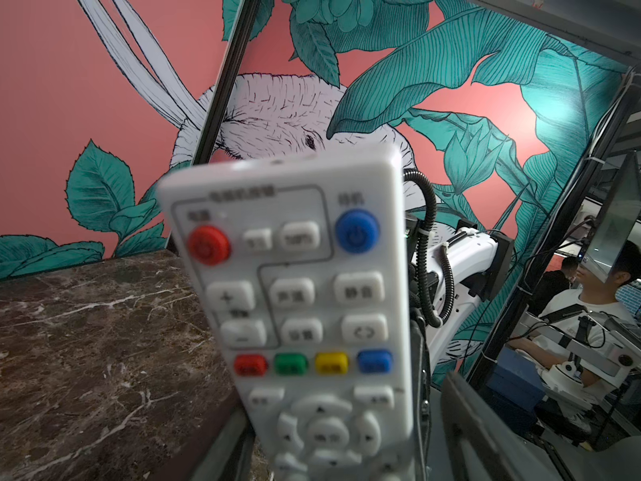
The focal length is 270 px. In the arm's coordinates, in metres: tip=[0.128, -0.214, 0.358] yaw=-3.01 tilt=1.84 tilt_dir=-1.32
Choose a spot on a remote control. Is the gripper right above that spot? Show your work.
Remote control: pixel (288, 231)
Going straight down, the gripper lands: below the picture
Offset right in the picture ≈ -0.032 m
Offset up in the picture ≈ -0.031 m, ignoring height (the point only appears above the landing spot because of the viewpoint)
Picture right, in the arm's axes = (cos(yaw), sin(yaw)) = (cos(-3.01), sin(-3.01)) = (-0.991, -0.131)
Picture up, in the arm's axes = (-sin(yaw), cos(yaw)) = (0.131, -0.991)
Move = offset right × picture right + offset up × picture up = -0.032 × (-0.991, -0.131) + (-0.031) × (0.131, -0.991) = (0.028, 0.035) m
Target = tip + move = (0.128, -0.214) + (0.028, 0.035) = (0.156, -0.179) m
Distance to move = √(0.028² + 0.035²) = 0.045 m
Lined up (within 0.02 m)? 0.045 ≥ 0.02, so no
